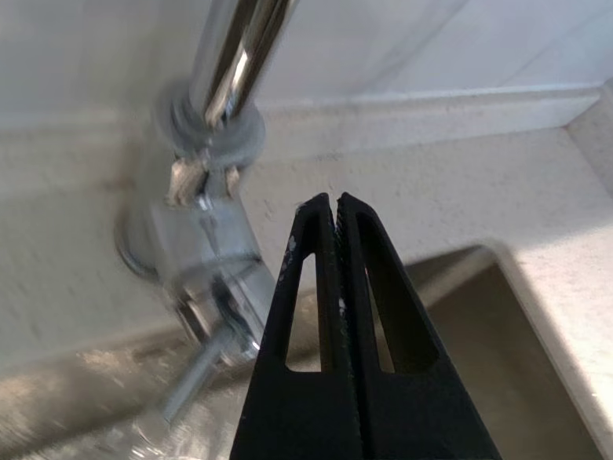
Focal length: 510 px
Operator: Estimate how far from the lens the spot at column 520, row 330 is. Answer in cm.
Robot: About 39.9 cm.
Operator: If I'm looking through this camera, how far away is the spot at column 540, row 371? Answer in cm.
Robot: About 39.1 cm.
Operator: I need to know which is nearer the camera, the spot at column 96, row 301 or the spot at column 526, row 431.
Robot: The spot at column 96, row 301.
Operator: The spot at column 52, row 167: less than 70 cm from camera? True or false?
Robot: True.
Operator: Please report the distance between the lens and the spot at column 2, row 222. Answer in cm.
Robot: About 26.8 cm.
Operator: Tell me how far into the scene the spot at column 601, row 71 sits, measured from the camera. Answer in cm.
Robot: About 45.9 cm.
